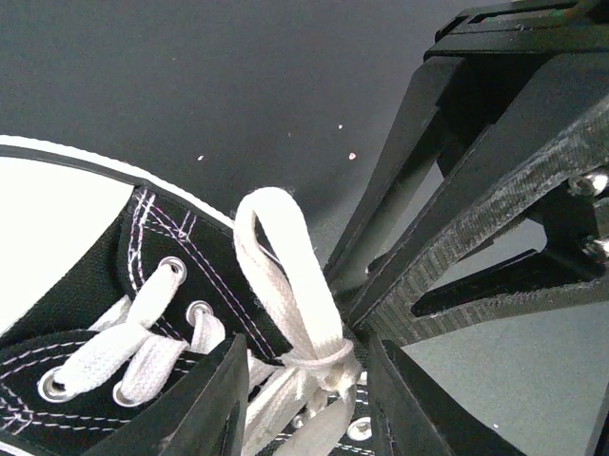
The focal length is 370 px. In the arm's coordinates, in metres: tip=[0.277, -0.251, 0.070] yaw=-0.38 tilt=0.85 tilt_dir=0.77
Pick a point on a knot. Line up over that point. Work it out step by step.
Knot: at (328, 366)
Going straight down, the gripper lands at: (307, 359)
Error right in the picture ≈ 0.003 m
Error up in the picture ≈ -0.001 m
Picture right, in the arm's axes = (cos(yaw), sin(yaw)) = (cos(-0.38), sin(-0.38)) = (0.929, -0.371)
Picture up, in the arm's axes = (-sin(yaw), cos(yaw)) = (0.371, 0.929)
Move = error right × picture right + error up × picture up = 0.003 × (0.929, -0.371) + (-0.001) × (0.371, 0.929) = (0.002, -0.002) m
Target = tip + move = (0.277, -0.251) + (0.002, -0.002) = (0.279, -0.253) m
Length of the move = √(0.002² + (-0.002)²) = 0.003 m
Lined up already (within 0.02 m)? 0.003 < 0.02, so yes
